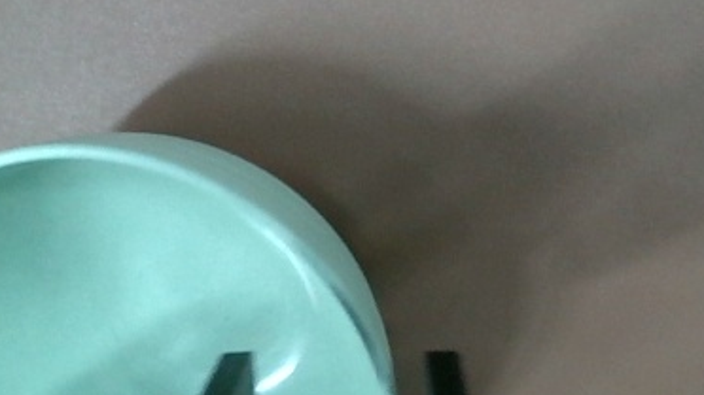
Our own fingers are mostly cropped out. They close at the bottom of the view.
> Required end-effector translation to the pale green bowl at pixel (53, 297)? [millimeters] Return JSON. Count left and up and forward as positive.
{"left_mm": 73, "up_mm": 13, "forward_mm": 20}
